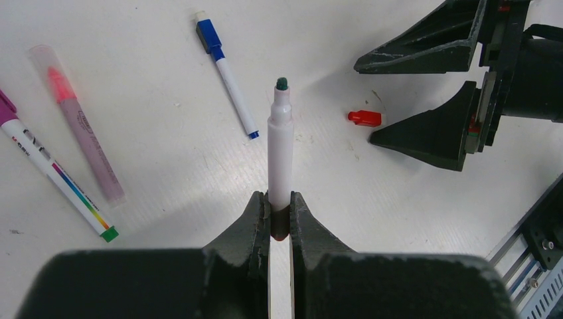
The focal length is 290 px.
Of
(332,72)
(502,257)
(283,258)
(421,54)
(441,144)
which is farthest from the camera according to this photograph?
(502,257)

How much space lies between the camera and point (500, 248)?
1.167 ft

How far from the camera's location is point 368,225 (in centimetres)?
28.4

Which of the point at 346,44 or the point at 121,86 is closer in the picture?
the point at 121,86

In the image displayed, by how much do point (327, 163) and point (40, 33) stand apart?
24.2cm

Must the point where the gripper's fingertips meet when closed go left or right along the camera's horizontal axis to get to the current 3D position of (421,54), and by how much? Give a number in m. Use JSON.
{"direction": "right", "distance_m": 0.092}

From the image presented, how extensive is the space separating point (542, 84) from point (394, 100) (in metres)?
0.133

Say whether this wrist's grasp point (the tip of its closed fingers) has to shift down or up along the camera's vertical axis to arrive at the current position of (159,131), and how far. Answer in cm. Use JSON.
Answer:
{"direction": "up", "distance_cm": 4.2}

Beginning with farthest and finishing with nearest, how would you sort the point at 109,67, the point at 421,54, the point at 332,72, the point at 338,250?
the point at 332,72, the point at 109,67, the point at 421,54, the point at 338,250

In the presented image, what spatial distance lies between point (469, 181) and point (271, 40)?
284 millimetres

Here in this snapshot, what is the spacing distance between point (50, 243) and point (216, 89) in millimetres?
160

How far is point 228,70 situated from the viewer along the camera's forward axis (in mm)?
239

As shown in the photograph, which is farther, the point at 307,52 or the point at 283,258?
the point at 307,52

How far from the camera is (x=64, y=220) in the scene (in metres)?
0.193

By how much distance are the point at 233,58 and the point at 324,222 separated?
168 mm

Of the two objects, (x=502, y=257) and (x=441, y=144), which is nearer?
(x=441, y=144)

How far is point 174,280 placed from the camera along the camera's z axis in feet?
0.109

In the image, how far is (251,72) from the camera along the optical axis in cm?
25.5

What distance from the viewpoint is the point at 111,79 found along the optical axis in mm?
213

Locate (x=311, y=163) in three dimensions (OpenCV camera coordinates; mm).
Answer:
(24, 1, 268)

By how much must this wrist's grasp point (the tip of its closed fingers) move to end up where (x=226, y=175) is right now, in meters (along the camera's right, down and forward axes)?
(-0.047, -0.007, 0.088)

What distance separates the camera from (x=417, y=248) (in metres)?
0.305

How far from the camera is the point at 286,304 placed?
6.1cm

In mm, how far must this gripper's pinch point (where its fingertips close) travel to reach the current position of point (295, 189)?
111

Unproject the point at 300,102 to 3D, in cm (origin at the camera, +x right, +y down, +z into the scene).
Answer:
(1.4, -5.6, 27.0)

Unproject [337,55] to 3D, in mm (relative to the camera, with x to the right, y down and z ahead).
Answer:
(53, -108, 292)

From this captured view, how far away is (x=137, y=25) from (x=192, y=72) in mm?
53
